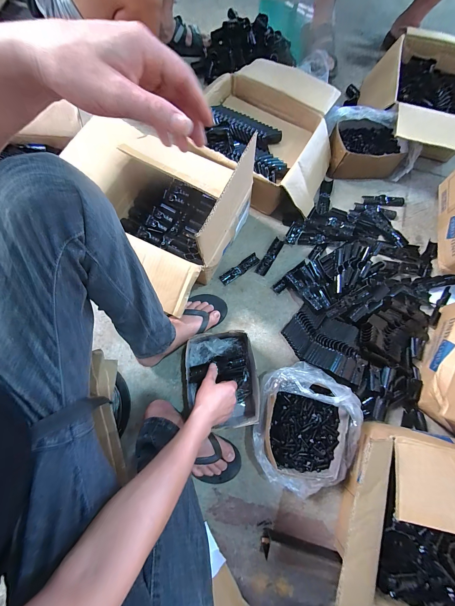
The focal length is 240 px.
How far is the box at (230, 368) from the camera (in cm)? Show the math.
Edge pixels: (220, 333), (220, 428)
True span ≈ 22.9 cm
Span in the image = 428 − 333 = 95 px
Depth = focal length × true span ÷ span in the image = 240 × 22.9 ÷ 95 = 57.9 cm
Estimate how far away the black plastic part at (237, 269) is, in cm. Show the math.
Edge pixels: (221, 282), (257, 256)
True span ≈ 12.8 cm
Span in the image = √((257 − 221)² + (282 − 256)²) = 44 px
Depth = focal length × true span ÷ span in the image = 240 × 12.8 ÷ 44 = 69.8 cm
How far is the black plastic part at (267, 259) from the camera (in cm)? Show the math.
Edge pixels: (280, 239), (258, 275)
True span ≈ 12.3 cm
Span in the image = √((280 − 258)² + (275 − 239)²) = 42 px
Depth = focal length × true span ÷ span in the image = 240 × 12.3 ÷ 42 = 70.3 cm
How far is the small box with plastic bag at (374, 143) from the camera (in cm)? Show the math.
Edge pixels: (330, 147), (422, 147)
True span ≈ 29.0 cm
Span in the image = 422 − 330 = 92 px
Depth = focal length × true span ÷ span in the image = 240 × 29.0 ÷ 92 = 75.7 cm
